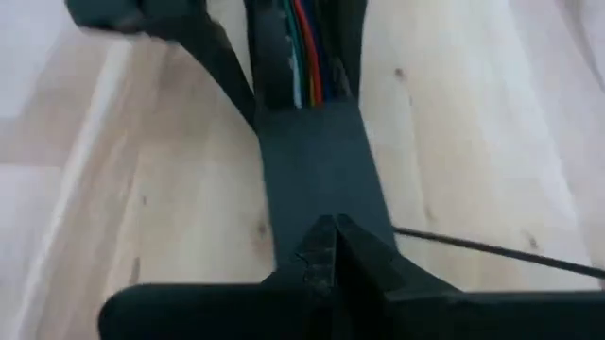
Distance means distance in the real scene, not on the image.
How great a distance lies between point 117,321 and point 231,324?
0.01m

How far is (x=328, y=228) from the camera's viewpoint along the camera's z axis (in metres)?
0.09

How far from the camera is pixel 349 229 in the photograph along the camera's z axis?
89 millimetres

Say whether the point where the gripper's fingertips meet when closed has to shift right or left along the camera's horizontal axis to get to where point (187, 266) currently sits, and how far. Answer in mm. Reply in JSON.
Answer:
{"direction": "left", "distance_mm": 78}

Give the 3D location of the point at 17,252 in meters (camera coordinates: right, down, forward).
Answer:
(-0.169, 0.048, 0.178)

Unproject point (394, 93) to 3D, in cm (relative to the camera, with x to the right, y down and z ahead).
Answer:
(6.6, -5.8, 22.3)

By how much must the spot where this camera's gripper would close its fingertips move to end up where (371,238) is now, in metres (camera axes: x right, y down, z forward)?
(0.008, 0.000, -0.026)

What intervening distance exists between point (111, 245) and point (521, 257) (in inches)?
9.43

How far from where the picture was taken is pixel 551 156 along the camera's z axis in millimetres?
200

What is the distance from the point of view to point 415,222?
18.5cm

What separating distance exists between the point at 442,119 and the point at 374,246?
169mm

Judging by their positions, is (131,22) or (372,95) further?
(372,95)

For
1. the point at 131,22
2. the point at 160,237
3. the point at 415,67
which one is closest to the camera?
the point at 131,22

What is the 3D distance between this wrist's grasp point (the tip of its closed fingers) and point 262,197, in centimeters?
8.5

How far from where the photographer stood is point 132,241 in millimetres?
184

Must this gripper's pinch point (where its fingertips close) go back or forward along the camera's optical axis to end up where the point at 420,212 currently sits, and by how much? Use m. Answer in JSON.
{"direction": "forward", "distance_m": 0.079}

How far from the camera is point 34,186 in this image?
0.20 m

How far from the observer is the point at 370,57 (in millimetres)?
231

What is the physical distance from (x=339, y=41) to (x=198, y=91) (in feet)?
0.39

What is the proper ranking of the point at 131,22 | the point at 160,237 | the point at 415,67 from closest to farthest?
the point at 131,22
the point at 160,237
the point at 415,67

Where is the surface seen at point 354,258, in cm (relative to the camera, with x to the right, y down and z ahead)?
(1.2, 2.2, 7.6)

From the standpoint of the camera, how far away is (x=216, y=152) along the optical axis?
200 mm

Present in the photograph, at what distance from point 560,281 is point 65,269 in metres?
0.28

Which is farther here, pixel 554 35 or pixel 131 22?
pixel 554 35

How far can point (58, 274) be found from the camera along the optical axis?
0.17 m

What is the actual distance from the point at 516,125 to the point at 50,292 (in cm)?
31.0
